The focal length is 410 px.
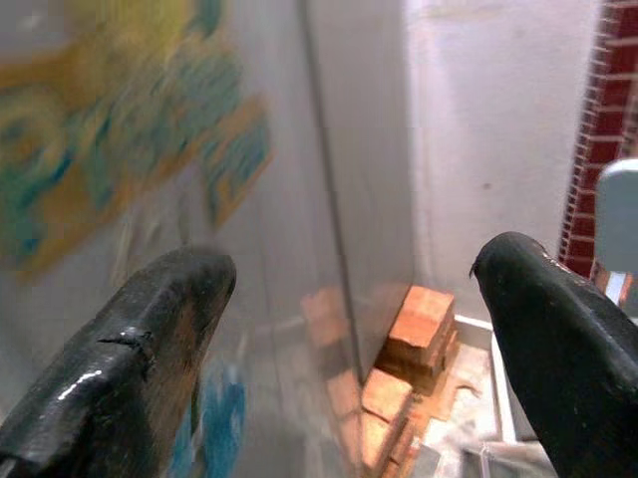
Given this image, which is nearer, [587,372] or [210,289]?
[587,372]

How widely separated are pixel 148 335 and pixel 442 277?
3.294 feet

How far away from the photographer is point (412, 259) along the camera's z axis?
3.123 ft

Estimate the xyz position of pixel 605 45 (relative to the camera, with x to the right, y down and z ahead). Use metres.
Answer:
(0.439, -0.288, 0.608)

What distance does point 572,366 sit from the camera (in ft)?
0.220

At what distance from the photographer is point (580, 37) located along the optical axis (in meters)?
0.623

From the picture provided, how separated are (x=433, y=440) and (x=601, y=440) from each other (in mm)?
932

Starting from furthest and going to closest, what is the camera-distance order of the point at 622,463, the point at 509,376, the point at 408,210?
1. the point at 408,210
2. the point at 509,376
3. the point at 622,463

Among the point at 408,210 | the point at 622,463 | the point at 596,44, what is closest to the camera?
the point at 622,463

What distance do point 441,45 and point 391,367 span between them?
0.683 meters

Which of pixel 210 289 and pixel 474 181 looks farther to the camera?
pixel 474 181

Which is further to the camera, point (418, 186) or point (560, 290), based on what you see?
point (418, 186)

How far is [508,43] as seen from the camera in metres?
0.681

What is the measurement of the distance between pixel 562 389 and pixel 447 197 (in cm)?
85.9

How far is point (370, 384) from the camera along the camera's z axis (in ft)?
2.575

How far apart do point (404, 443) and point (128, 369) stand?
2.800 feet

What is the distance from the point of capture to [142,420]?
0.208ft

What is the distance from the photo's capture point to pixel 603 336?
6.2 cm

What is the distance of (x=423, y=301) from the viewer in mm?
932

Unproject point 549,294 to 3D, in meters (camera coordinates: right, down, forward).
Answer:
(0.043, 0.011, 0.073)

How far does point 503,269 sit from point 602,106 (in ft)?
2.376

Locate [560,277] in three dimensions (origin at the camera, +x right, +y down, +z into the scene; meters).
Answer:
(0.046, 0.008, 0.075)

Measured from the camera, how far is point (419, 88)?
79.9cm
